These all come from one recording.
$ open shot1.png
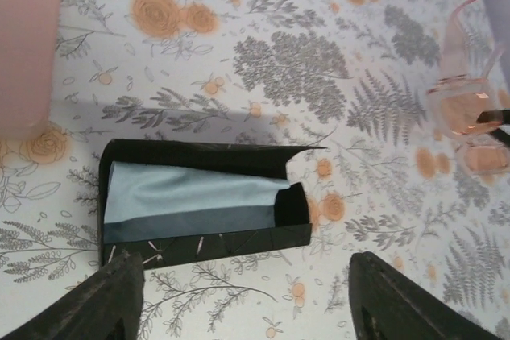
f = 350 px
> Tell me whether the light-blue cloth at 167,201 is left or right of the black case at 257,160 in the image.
Left
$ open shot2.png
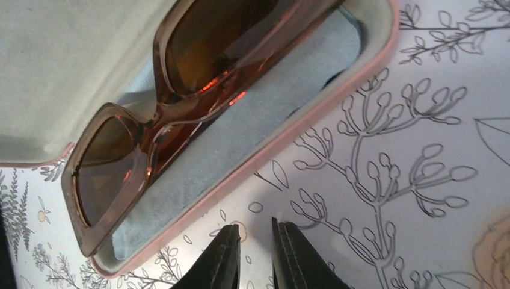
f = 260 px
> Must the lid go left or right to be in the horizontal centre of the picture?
Right
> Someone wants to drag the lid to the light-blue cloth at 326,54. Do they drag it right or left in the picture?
Right
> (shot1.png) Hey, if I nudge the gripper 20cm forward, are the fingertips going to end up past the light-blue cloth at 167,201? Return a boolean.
True
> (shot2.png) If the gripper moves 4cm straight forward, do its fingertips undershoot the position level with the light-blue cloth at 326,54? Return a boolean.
False
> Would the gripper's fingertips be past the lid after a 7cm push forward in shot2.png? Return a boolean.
True
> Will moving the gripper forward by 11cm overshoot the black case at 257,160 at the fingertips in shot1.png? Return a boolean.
False
